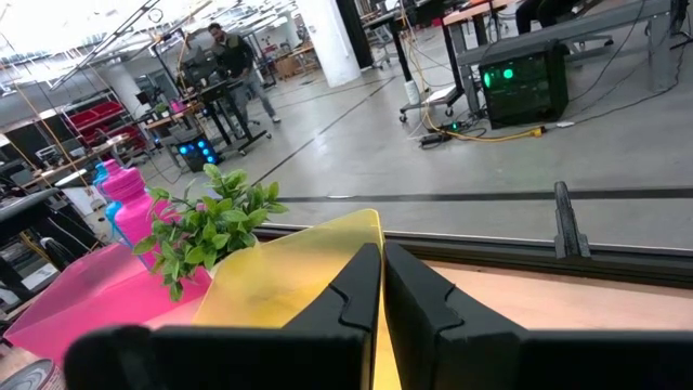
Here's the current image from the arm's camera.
- in-plane offset from the gripper's centerline to the yellow lid located at (298, 271) (centimetres; count right and down as positive): -6.4, 15.6
- the yellow lid located at (298, 271) z distance from camera (centimetres): 38.5
